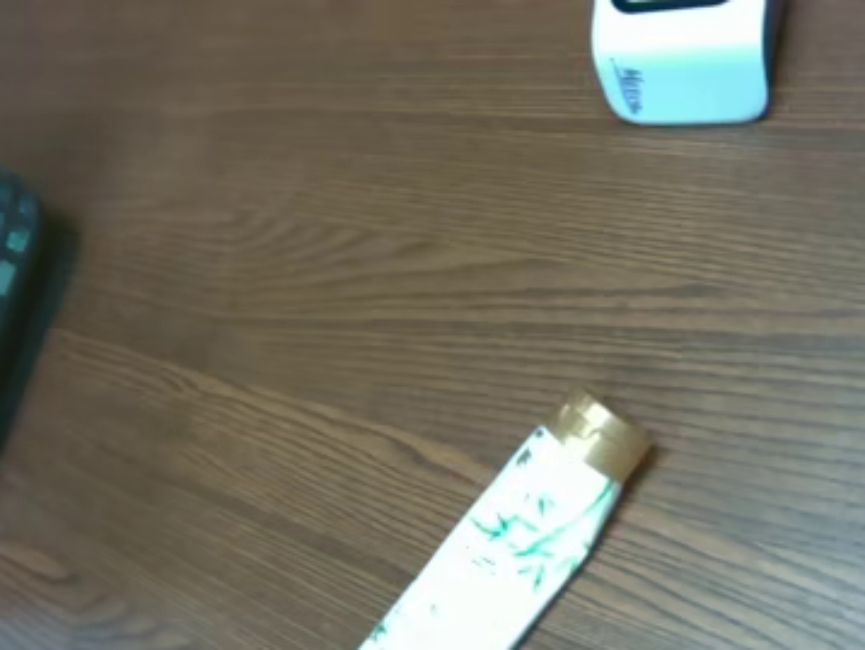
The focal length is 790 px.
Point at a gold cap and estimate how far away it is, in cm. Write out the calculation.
Pixel: (605, 438)
Edge pixels: (561, 409), (638, 463)
Apparent size = √((638 - 561)² + (463 - 409)²) = 94 px
Actual size ≈ 4.5 cm
Depth = focal length · actual size / apparent size = 790 · 4.5 / 94 = 37.8 cm
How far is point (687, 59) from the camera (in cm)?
39.2
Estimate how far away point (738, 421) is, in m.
0.381
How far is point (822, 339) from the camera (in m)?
0.375
